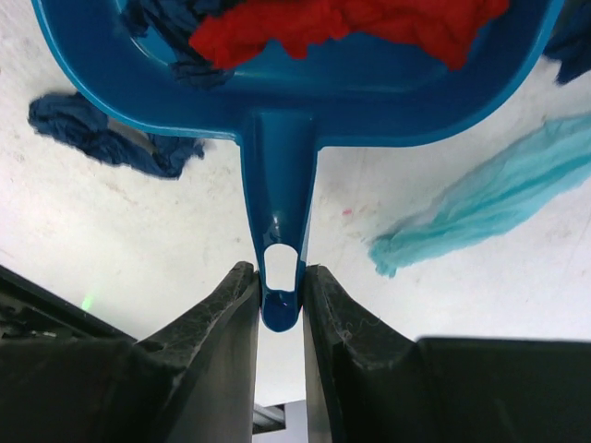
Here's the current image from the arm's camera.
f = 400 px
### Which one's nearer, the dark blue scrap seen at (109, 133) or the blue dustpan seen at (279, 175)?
blue dustpan

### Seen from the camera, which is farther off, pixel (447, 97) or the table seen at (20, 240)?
table seen at (20, 240)

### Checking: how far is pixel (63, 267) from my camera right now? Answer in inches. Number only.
10.1

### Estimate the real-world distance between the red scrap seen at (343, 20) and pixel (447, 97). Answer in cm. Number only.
3.7

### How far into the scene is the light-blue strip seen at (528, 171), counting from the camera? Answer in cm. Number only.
18.4

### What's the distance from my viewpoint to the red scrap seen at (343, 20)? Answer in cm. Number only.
11.4

